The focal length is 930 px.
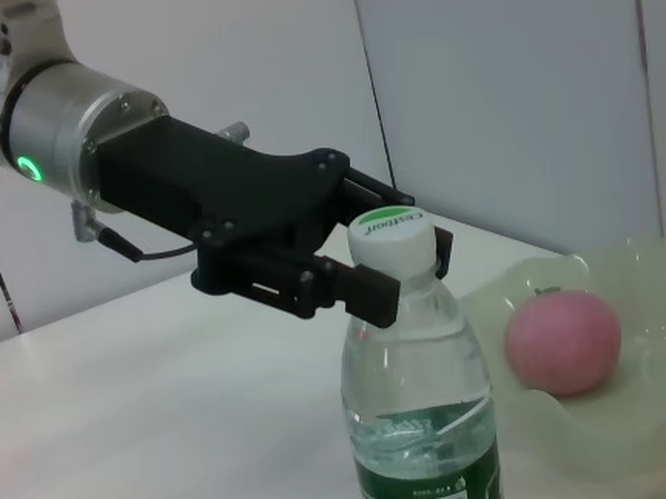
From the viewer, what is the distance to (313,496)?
0.516m

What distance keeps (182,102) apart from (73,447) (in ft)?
1.234

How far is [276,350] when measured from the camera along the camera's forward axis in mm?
706

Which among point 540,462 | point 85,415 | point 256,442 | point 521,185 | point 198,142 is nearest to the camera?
point 198,142

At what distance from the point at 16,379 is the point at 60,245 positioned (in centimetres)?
15.5

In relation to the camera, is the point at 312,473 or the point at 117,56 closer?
the point at 312,473

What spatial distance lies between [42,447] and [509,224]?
1.406ft

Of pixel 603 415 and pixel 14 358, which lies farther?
pixel 14 358

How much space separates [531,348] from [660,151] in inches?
7.08

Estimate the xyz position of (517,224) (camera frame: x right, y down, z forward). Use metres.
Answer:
(0.161, -0.022, 0.812)

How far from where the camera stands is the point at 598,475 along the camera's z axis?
47.5cm

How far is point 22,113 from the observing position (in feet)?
1.257

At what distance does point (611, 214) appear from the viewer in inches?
27.10

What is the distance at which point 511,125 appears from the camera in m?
0.768

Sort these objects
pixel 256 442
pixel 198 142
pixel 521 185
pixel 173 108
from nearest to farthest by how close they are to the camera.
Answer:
pixel 198 142 < pixel 256 442 < pixel 521 185 < pixel 173 108

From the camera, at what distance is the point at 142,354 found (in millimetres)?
754

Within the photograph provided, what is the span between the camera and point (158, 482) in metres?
0.566

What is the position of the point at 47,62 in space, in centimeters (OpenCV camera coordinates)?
(-11.8, -7.7, 39.3)

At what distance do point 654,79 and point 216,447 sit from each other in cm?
36.5

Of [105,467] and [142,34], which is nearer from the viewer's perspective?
[105,467]

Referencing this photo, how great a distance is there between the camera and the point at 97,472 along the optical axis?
59.6cm

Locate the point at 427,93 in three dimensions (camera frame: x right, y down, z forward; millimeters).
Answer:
(89, -147, 877)

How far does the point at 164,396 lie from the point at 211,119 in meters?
0.327
